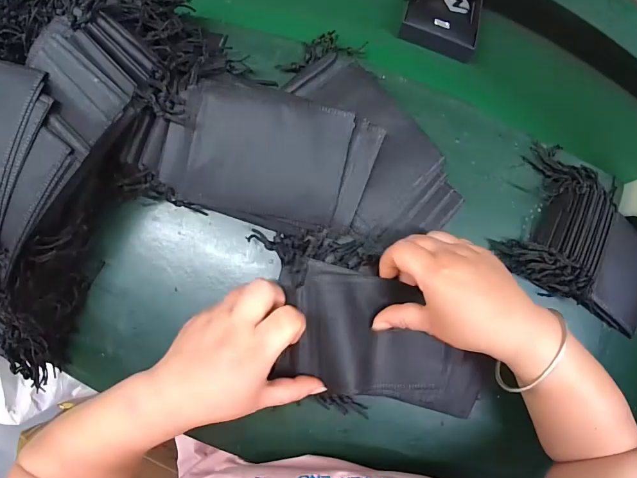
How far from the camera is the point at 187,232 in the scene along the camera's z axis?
348 mm

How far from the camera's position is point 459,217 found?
0.357m

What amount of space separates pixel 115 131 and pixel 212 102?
84mm

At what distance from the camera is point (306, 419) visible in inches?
13.01

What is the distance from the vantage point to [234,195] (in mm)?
319

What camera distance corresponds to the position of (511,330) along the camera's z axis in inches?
9.90

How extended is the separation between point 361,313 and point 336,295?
2.7 cm

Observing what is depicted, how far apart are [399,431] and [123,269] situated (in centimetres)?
30.5

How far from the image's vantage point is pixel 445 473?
1.074ft

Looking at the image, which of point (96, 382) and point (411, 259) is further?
point (96, 382)

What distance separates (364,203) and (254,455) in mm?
257

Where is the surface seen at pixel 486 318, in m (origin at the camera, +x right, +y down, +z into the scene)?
(0.119, 0.056, 0.257)

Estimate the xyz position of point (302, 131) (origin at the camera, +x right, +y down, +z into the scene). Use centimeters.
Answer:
(-1.3, -8.8, 31.7)

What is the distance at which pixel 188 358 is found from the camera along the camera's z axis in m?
0.262

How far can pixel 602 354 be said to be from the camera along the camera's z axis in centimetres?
35.4

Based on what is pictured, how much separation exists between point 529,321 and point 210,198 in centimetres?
26.7

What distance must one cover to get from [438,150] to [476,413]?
0.260m

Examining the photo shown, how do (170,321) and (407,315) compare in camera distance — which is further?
(170,321)

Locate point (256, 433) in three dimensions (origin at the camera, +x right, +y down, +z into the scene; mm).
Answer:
(-57, 179, 327)

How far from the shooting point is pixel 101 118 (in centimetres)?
26.2
